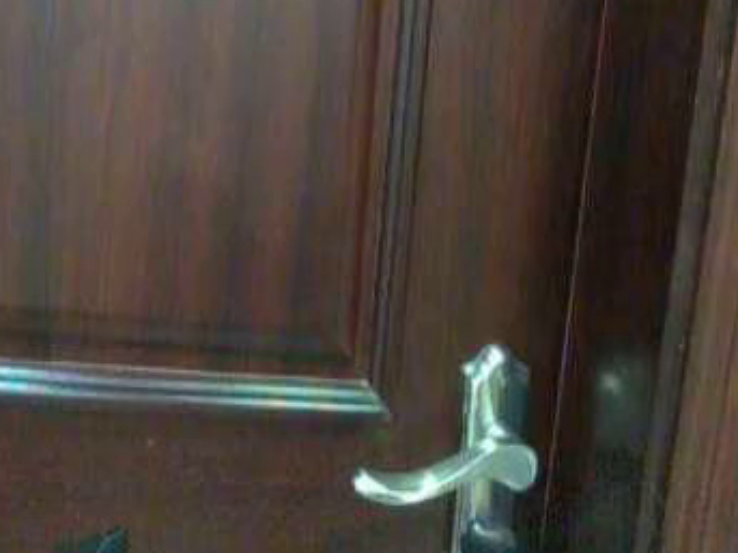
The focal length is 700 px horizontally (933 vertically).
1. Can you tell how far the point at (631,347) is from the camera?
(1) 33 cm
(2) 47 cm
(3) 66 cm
2
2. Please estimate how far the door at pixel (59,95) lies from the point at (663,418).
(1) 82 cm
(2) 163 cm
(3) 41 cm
3
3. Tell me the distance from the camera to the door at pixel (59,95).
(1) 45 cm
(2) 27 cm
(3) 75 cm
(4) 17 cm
1
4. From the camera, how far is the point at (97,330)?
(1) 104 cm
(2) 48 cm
2
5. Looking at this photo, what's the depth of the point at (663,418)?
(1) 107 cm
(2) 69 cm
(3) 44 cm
3
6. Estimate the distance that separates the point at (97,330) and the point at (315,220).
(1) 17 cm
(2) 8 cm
1
